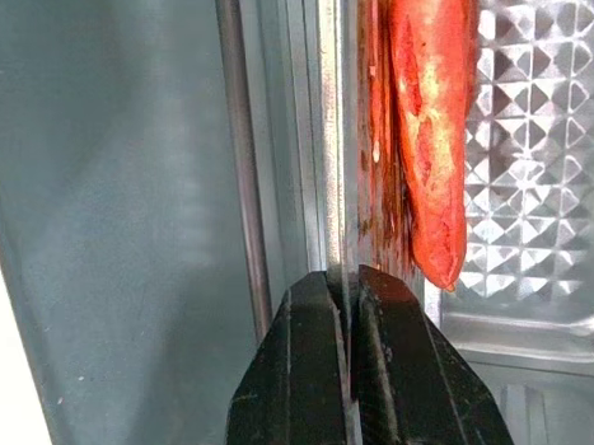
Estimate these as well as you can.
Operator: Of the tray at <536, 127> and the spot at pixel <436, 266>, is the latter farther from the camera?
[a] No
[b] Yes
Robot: [a] No
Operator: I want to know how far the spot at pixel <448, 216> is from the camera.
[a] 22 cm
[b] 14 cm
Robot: [b] 14 cm
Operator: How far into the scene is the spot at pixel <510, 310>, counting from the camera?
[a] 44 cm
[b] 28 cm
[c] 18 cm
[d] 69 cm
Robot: [b] 28 cm
